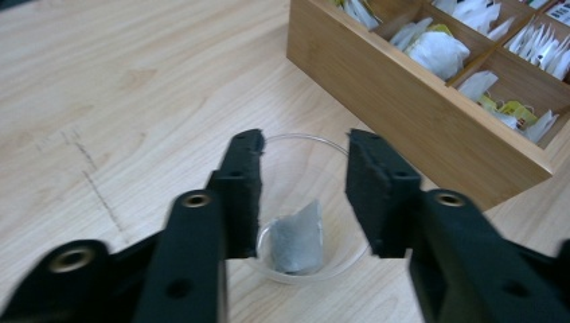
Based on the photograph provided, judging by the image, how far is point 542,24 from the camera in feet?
0.771

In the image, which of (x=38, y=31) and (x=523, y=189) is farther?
(x=38, y=31)

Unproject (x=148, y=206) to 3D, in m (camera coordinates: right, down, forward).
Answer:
(-0.103, 0.034, 0.220)

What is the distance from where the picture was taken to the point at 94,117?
258mm

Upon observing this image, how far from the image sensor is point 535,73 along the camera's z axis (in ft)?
0.696

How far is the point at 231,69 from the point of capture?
0.972 feet

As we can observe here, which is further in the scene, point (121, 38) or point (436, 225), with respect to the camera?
point (121, 38)

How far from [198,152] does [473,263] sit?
0.724 feet

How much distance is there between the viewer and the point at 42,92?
27.0 centimetres

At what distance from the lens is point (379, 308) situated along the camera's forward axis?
0.195m

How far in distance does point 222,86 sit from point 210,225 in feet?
0.782

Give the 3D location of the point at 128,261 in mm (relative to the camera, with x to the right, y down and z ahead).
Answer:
(-36, 23, 67)

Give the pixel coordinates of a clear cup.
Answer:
(296, 202)

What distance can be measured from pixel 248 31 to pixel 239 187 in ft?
0.954

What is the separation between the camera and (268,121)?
266 millimetres

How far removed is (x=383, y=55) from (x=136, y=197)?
213 millimetres

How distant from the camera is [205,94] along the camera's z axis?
27.8 centimetres

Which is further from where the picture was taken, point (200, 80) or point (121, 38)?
point (121, 38)
